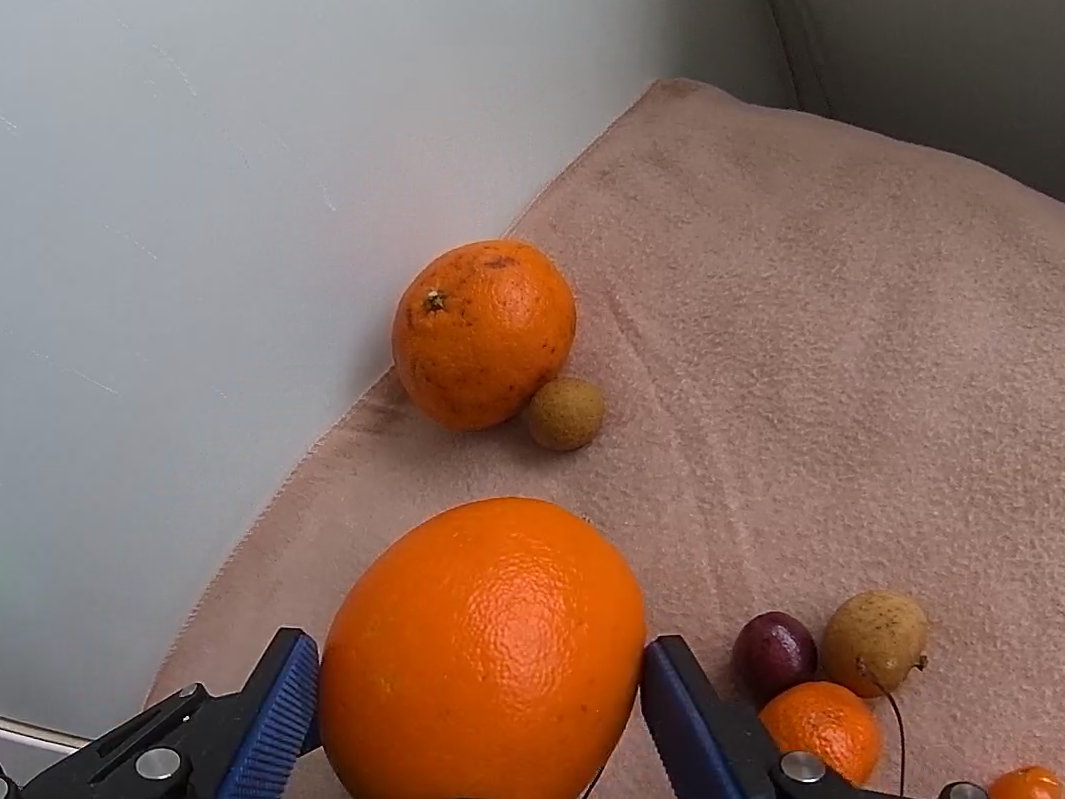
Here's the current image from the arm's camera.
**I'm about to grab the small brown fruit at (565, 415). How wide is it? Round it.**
3 centimetres.

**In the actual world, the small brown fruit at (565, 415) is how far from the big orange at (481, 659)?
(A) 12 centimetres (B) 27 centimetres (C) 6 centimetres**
A

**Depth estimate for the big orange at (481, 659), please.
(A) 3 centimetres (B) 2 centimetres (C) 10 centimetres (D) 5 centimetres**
C

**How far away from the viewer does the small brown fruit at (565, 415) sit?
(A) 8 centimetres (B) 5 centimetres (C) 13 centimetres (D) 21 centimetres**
D

